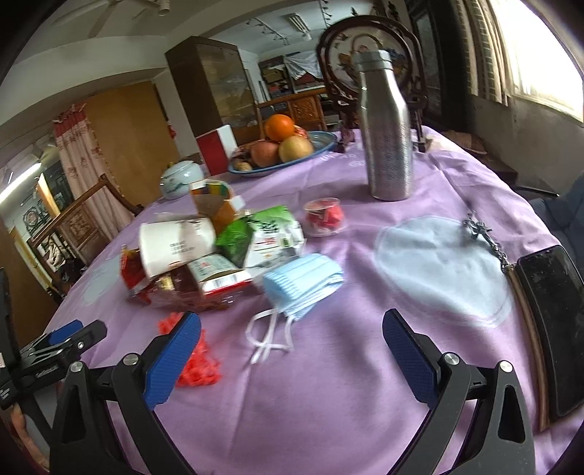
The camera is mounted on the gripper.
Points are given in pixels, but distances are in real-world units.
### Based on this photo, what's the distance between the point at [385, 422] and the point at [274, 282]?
132 millimetres

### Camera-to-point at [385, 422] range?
103 millimetres

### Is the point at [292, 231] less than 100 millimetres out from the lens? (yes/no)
No

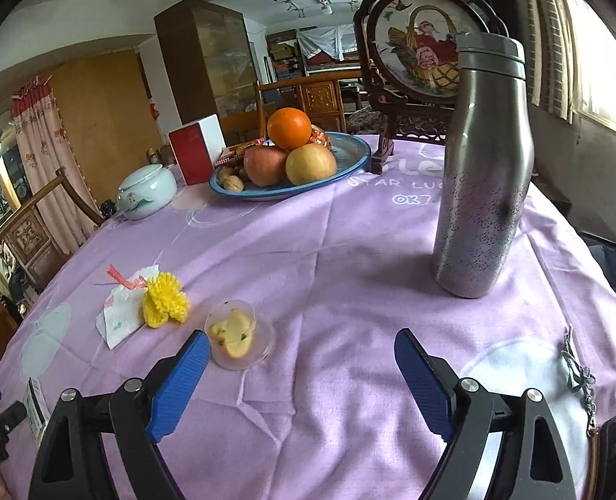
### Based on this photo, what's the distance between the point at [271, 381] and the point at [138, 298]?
181 millimetres

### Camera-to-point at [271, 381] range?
170 millimetres

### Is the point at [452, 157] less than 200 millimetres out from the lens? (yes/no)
Yes

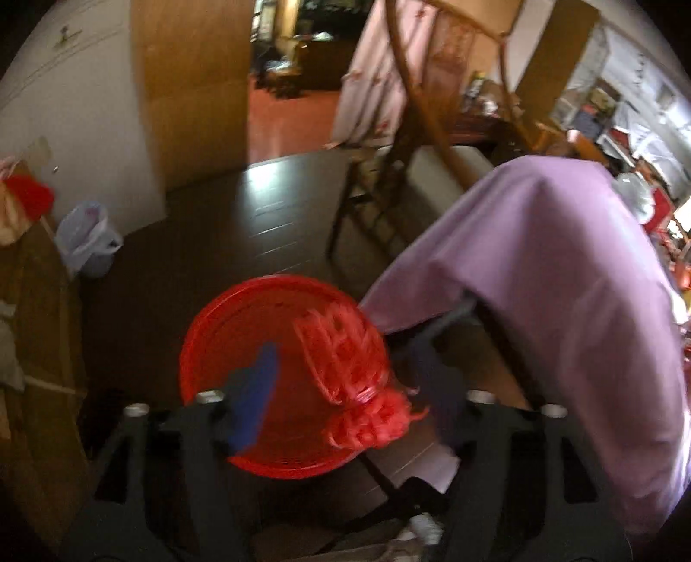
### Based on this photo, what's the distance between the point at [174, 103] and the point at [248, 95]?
399 millimetres

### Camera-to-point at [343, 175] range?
1438 millimetres

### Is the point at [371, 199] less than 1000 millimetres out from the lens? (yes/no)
Yes

